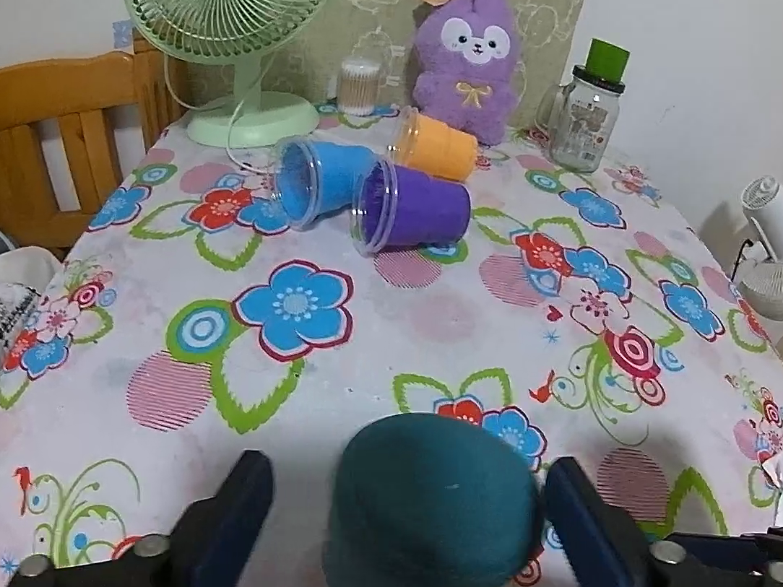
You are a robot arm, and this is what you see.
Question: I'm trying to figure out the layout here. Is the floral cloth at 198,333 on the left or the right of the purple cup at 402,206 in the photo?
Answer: left

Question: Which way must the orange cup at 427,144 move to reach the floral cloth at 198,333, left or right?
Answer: left

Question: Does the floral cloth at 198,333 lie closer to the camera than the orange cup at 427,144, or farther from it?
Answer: closer

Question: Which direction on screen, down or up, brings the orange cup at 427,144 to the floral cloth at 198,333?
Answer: down

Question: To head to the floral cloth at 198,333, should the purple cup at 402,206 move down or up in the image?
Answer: down

